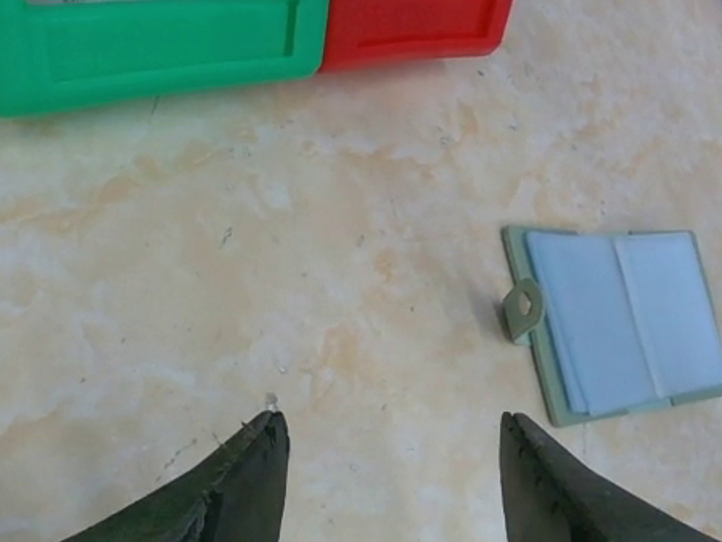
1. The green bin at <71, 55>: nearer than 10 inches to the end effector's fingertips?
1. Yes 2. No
1.
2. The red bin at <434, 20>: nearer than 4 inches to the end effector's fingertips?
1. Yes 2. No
2.
